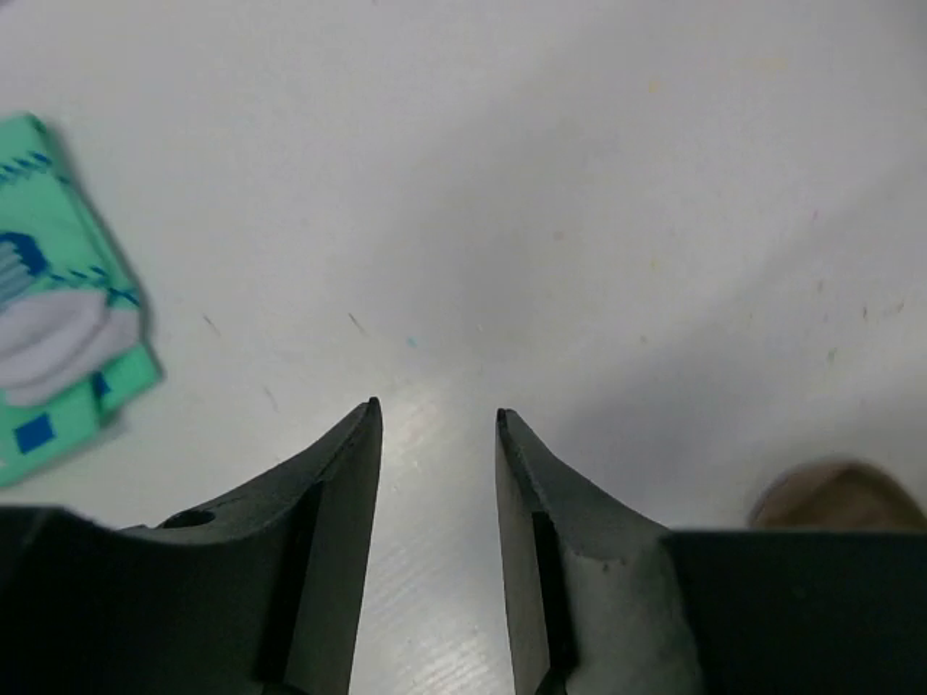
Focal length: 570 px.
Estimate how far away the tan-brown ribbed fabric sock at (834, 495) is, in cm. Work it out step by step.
Actual span ≈ 7.1 cm
Endpoints: (764, 495), (910, 495)
Apparent span = 910 − 764 = 146 px
Distance = focal length × actual span ÷ apparent span = 570 × 7.1 ÷ 146 = 27.7 cm
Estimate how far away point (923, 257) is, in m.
0.313
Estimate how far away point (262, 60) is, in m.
0.354
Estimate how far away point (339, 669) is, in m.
0.102
